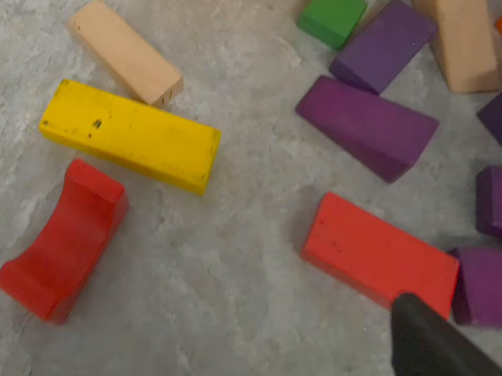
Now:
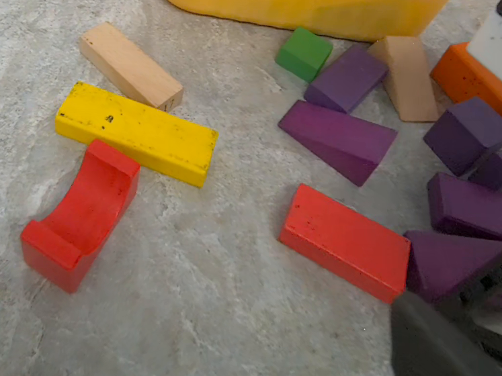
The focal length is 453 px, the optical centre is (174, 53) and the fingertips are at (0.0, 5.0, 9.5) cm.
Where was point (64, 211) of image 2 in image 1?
[43, 246]
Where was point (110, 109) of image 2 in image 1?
[98, 112]
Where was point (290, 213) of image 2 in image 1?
[312, 230]
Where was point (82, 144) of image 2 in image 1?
[72, 152]
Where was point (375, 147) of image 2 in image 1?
[411, 144]
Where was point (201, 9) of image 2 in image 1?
out of view
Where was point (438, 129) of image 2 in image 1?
[496, 106]
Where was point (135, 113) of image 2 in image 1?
[126, 115]
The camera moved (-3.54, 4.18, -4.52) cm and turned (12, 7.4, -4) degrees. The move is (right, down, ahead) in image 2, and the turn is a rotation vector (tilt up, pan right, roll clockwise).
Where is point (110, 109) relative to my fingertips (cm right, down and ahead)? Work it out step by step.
Same point in image 1: (98, 112)
Lens distortion: small
Corrected for the turn = (98, 112) rotated by (-12, -7.4, 4) degrees = (23, 208)
Shift in y = 208 - 109 = 99 px
Pixels from centre = 208 - 53 = 155 px
Depth = (focal length * move down - pixels from centre * move ahead) / shift = (453 * 4.18 - 155 * (-4.52)) / 99 = (1893.54 - (-700.6)) / 99 = 2594.14 / 99 = 26.2 cm
Right of the camera = (x - centre x) * depth / focal length = (110 - 174) * 26.2 / 453 = -3.7 cm
Down from the camera = (y - centre y) * depth / focal length = (109 - 53) * 26.2 / 453 = 3.2 cm
Offset = (right, down, depth) - fingertips = (-3.7, 3.2, 26.2) - (0.0, 5.0, 9.5) = (-3.7, -1.8, 16.7) cm
If I closed now, would that point be between the fingertips? no
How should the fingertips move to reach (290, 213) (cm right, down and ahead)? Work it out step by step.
Same point in image 1: (312, 230)
Lens distortion: small
Corrected for the turn = (312, 230) rotated by (-12, -7.4, 4) degrees = (245, 352)
Shift in y = 352 - 213 = 139 px
Pixels from centre = 352 - 53 = 299 px
Depth = (focal length * move down - pixels from centre * move ahead) / shift = (453 * 4.18 - 299 * (-4.52)) / 139 = (1893.54 - (-1351.48)) / 139 = 3245.02 / 139 = 23.3 cm
Right of the camera ≈ 6.0 cm
Down from the camera ≈ 7.7 cm
Offset = (right, down, depth) - fingertips = (6.0, 7.7, 23.3) - (0.0, 5.0, 9.5) = (6.0, 2.7, 13.8) cm
If I closed now, would that point be between the fingertips? no
